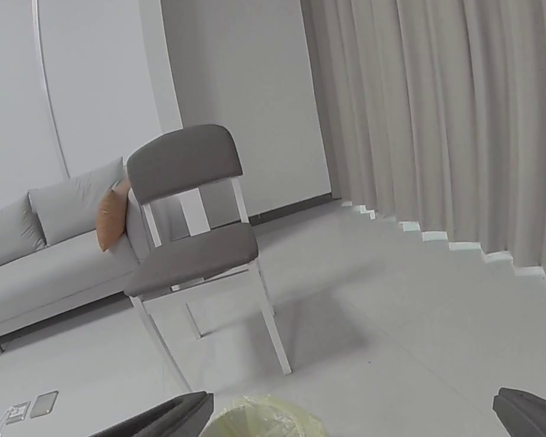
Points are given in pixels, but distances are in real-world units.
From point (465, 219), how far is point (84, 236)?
7.226ft

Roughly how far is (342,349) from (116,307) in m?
1.45

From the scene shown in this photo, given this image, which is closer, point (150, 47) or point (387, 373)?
point (387, 373)

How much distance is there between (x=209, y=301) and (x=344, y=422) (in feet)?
3.33

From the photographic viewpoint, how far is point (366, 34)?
168.7 cm

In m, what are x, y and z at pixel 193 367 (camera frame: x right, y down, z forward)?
(-0.322, 0.553, 1.101)

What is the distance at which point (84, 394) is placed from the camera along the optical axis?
1.08 meters

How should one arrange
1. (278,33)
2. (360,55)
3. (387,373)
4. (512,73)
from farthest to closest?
(278,33)
(360,55)
(512,73)
(387,373)

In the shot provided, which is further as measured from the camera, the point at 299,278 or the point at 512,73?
the point at 299,278

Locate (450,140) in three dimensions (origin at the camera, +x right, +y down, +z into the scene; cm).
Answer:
(83.0, -39.4, 128.5)

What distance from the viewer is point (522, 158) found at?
91.9 cm

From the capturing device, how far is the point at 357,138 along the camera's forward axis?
2102mm

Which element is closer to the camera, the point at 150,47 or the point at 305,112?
the point at 150,47

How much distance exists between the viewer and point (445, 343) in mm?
829

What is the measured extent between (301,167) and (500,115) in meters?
1.79

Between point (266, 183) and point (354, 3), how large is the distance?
59.86 inches

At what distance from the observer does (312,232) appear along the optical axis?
2150mm

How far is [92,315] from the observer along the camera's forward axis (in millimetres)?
1773

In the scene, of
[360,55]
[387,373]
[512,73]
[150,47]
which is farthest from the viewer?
[360,55]

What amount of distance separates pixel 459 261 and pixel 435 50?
1030 millimetres

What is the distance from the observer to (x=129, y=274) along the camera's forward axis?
165.6 centimetres

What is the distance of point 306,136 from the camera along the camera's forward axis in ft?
8.60

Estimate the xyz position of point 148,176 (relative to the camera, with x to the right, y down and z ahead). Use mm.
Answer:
(-442, -149, 1086)
